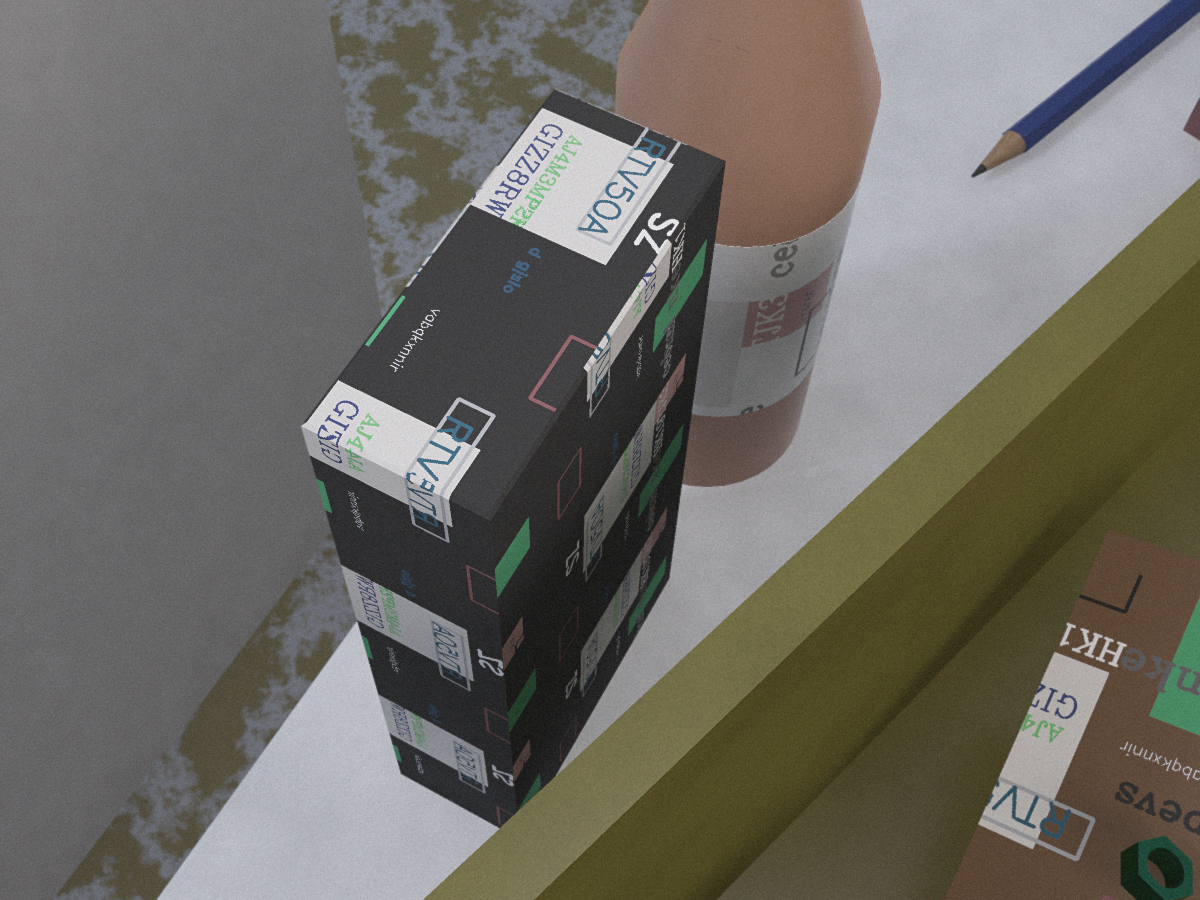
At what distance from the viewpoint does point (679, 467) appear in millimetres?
379

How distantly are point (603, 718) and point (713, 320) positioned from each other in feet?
0.375

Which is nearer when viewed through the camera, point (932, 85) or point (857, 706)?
point (857, 706)

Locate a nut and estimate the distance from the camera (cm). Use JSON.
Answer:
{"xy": [1168, 865], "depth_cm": 32.9}

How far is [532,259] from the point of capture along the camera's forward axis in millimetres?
273

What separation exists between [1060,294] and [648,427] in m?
0.221

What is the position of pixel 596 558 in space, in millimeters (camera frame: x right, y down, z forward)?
(-1, 23, 337)

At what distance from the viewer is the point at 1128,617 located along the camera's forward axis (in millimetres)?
357

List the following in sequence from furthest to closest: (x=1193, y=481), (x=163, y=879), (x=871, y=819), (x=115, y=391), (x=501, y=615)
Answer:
(x=163, y=879), (x=115, y=391), (x=1193, y=481), (x=871, y=819), (x=501, y=615)

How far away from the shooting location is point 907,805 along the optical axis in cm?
40.8

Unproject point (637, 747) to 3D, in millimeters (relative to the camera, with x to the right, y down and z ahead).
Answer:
(6, 46, 240)

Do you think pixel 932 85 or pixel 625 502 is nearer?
pixel 625 502

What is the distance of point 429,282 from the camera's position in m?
0.270

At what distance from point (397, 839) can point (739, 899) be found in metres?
0.089

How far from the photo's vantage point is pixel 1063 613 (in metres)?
0.436

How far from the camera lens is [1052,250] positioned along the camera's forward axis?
50.3 cm

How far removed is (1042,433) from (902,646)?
0.070m

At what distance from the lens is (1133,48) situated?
53.5 centimetres
